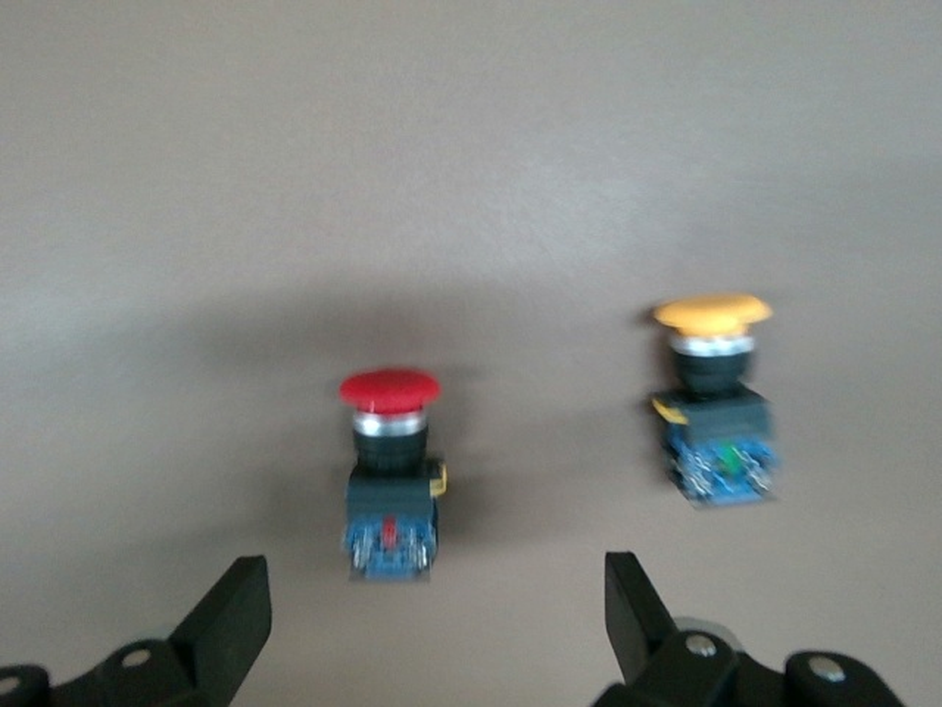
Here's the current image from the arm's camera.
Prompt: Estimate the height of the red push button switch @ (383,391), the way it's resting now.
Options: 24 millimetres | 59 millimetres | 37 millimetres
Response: 24 millimetres

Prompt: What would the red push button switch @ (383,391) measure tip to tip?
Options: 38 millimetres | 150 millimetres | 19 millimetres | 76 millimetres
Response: 38 millimetres

